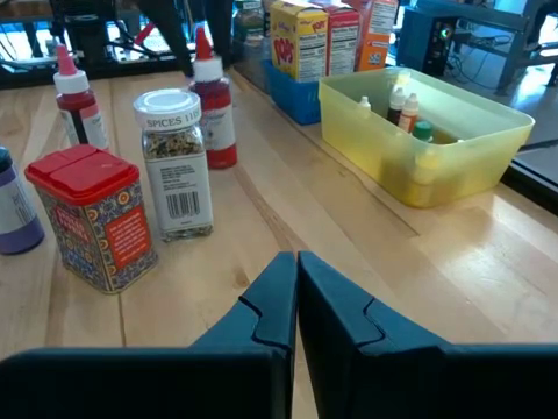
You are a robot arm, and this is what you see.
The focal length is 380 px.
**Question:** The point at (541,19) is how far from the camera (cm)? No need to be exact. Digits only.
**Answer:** 264

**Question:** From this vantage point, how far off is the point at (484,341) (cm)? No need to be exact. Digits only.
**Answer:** 23

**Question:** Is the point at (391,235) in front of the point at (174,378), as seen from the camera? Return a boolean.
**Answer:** False

